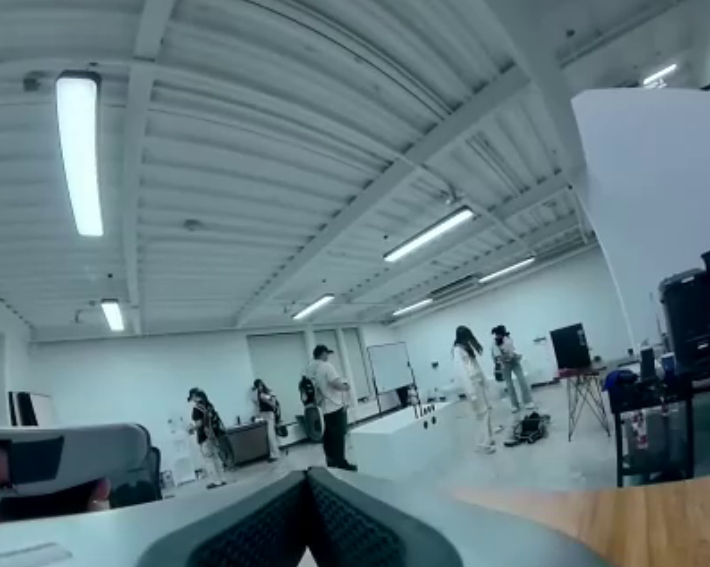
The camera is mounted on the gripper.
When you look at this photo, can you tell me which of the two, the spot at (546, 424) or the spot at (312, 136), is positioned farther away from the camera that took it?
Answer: The spot at (546, 424).
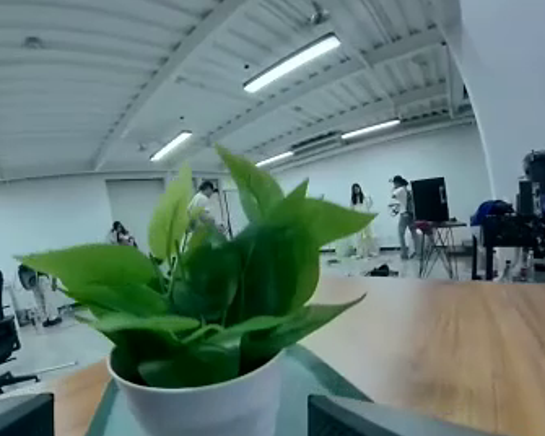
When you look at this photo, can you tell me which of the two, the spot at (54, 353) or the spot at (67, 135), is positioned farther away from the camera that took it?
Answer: The spot at (67, 135).
